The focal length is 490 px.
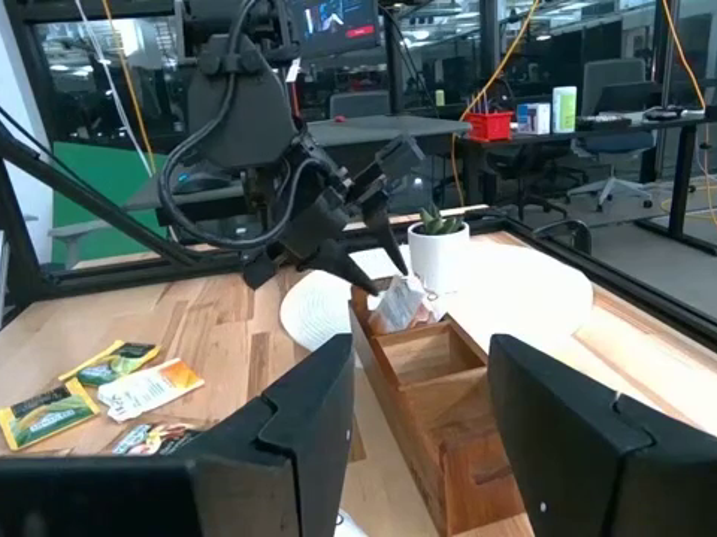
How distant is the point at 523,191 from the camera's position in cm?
314.8

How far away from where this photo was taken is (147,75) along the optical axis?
135.48 inches

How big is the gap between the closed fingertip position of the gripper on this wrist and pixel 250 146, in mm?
230

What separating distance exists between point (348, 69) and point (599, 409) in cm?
329.8

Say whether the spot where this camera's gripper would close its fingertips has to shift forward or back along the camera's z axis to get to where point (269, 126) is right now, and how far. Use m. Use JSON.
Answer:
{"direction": "forward", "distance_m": 0.192}

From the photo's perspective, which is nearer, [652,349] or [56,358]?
[652,349]

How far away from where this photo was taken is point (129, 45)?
3384mm

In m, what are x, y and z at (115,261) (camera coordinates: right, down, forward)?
(-0.390, -0.011, 0.796)

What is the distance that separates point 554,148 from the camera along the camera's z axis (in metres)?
2.785

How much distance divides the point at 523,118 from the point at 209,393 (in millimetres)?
2399

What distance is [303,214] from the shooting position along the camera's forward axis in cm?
34.4

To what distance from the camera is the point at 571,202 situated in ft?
12.219

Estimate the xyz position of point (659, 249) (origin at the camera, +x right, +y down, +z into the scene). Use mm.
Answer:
(1780, -111, 2754)

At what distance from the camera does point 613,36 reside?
3.498 metres

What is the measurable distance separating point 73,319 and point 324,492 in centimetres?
66.4

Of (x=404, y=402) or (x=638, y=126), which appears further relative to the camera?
(x=638, y=126)

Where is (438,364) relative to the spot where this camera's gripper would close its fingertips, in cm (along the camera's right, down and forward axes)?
(5.2, 6.2, 29.7)

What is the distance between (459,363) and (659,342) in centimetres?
19.6

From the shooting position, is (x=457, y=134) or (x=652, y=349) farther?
(x=457, y=134)

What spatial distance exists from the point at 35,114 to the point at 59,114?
1.009 feet

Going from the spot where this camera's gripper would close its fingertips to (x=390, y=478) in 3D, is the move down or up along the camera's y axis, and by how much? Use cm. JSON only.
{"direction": "down", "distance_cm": 12.0}

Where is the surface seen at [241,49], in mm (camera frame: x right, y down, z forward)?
(-71, -133, 297)

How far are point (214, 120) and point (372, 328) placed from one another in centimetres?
23.9

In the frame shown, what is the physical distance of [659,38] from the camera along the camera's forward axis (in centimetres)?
340.1

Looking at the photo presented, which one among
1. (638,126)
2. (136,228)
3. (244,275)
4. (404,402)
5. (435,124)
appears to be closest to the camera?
(404,402)

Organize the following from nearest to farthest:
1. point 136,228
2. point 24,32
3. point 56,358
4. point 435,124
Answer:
point 56,358 → point 136,228 → point 435,124 → point 24,32

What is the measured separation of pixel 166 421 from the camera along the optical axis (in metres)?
0.404
